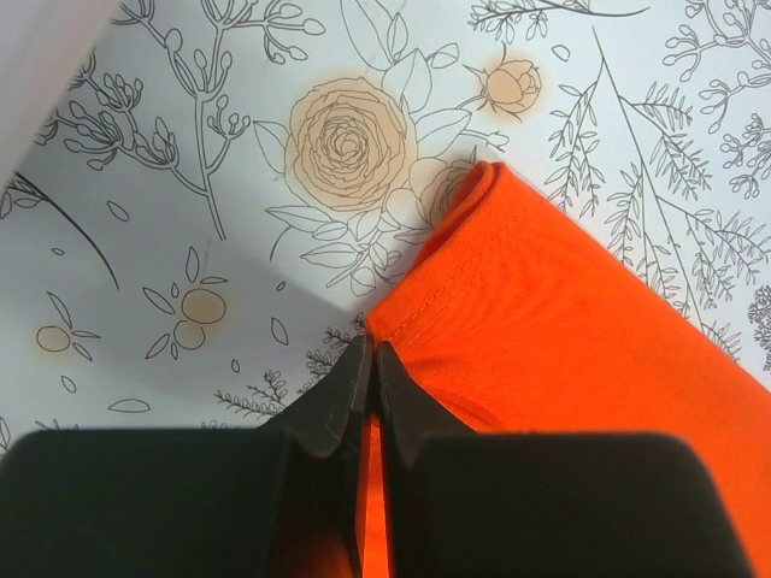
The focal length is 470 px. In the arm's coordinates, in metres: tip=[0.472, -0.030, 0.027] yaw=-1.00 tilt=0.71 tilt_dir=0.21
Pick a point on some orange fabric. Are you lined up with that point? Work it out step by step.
Orange fabric: pixel (515, 319)
Where the gripper would land if lowered vertically: (363, 340)
Gap right in the image ≈ 0.051 m
Gap up in the image ≈ 0.005 m
Image right, in the arm's axes = (cos(yaw), sin(yaw)) = (cos(-1.00), sin(-1.00)) = (0.540, -0.841)
Image up, in the arm's axes = (-sin(yaw), cos(yaw)) = (0.841, 0.540)
Move = gap right × image right + gap up × image up = 0.051 × (0.540, -0.841) + 0.005 × (0.841, 0.540) = (0.032, -0.040) m
Target = tip + move = (0.472, -0.030) + (0.032, -0.040) = (0.504, -0.070) m
Length of the move = √(0.032² + (-0.040)²) = 0.051 m
Lined up (within 0.02 m)? 0.051 ≥ 0.02, so no
